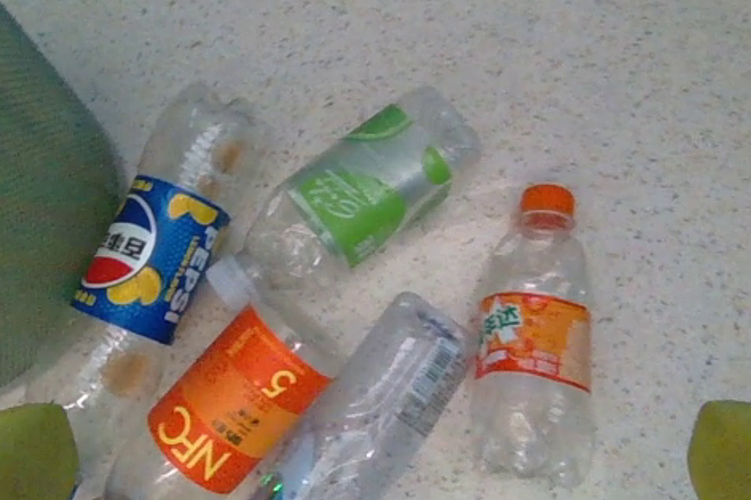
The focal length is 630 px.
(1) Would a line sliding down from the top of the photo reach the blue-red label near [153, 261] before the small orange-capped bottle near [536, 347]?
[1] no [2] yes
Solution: 2
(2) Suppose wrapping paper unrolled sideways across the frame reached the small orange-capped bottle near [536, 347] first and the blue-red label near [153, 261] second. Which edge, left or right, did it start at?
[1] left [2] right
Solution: 2
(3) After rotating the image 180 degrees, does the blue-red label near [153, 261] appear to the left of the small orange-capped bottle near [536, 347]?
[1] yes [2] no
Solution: 2
